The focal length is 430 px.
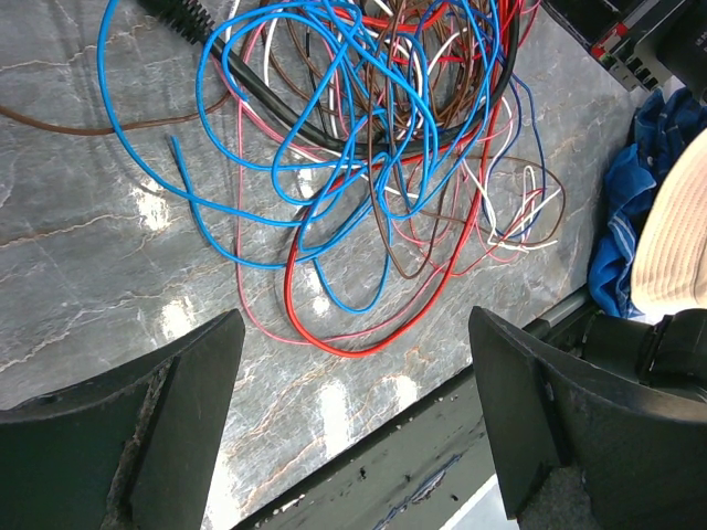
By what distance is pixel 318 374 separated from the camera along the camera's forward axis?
0.768 ft

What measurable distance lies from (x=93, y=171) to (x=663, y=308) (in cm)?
55.6

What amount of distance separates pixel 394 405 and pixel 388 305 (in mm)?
71

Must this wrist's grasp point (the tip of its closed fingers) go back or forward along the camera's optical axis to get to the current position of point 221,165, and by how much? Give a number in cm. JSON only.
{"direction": "forward", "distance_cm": 3.0}

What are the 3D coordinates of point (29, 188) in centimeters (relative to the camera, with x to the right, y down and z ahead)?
(-10.6, -2.5, 13.8)

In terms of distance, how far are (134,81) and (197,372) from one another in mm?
110

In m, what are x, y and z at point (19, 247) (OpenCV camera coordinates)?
(-0.110, -0.006, 0.139)

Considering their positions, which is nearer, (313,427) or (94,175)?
(94,175)

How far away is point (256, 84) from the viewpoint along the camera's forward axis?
168mm

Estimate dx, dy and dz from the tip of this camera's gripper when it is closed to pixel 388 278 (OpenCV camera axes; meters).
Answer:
(0.019, -0.011, 0.110)

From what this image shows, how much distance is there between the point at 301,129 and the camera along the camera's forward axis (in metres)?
0.187

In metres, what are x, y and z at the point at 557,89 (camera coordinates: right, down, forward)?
(0.166, -0.149, 0.361)

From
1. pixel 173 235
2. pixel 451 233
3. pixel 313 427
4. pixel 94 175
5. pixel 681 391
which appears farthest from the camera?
pixel 681 391

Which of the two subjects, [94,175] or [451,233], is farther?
[451,233]

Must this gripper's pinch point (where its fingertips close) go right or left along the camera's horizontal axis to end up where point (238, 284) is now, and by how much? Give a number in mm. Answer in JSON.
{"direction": "left", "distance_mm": 52}

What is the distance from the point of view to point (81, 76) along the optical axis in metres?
0.142

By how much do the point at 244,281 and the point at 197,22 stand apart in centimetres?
10.3

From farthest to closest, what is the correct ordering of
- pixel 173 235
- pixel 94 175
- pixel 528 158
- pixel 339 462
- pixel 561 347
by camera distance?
pixel 561 347 → pixel 528 158 → pixel 339 462 → pixel 173 235 → pixel 94 175

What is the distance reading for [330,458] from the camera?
0.251 meters

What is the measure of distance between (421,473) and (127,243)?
0.256 metres

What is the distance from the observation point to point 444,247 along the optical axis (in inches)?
11.40

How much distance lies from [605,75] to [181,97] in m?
0.423

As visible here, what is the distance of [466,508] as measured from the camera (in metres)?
0.366

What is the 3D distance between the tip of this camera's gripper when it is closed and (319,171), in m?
0.091

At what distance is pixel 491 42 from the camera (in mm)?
264

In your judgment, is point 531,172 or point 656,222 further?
point 656,222

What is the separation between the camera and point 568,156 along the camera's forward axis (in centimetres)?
39.4
